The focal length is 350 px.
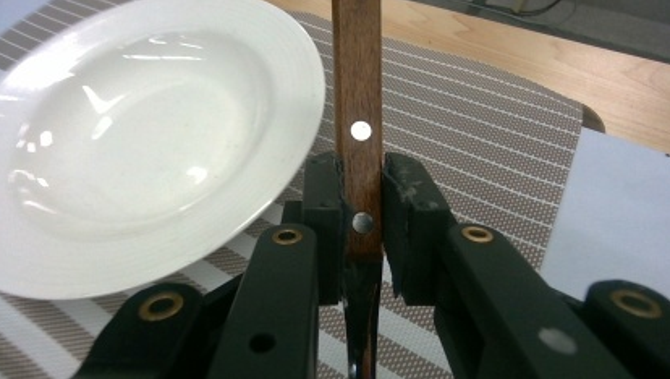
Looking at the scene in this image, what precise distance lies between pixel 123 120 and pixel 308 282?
0.23 metres

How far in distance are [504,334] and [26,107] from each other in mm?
282

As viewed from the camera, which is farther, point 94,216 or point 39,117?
point 39,117

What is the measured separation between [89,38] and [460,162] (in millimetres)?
259

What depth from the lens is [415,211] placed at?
76 millimetres

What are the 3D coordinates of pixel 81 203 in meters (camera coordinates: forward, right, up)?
(0.199, -0.145, -0.008)

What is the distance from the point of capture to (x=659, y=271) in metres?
0.16

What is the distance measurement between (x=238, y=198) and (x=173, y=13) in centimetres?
16.3

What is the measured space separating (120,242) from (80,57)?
0.15 meters

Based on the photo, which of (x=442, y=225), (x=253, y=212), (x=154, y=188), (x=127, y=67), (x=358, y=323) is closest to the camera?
(x=442, y=225)

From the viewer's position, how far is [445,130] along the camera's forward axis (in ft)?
0.69

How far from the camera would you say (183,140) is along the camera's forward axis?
0.721 ft

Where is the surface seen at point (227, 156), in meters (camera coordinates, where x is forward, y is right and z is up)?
(0.207, -0.063, 0.020)

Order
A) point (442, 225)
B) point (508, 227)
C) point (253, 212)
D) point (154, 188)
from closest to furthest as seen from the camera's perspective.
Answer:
1. point (442, 225)
2. point (253, 212)
3. point (508, 227)
4. point (154, 188)

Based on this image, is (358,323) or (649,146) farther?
(649,146)

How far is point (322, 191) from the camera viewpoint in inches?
3.24

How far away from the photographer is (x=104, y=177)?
0.695ft

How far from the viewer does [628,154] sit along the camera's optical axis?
19.0 cm

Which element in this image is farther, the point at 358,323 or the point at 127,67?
the point at 127,67

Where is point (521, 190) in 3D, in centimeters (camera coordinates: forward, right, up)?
(18.6, 9.9, 0.0)

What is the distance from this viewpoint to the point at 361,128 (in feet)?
0.32

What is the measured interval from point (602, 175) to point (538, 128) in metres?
0.04

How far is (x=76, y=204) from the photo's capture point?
19.7 cm
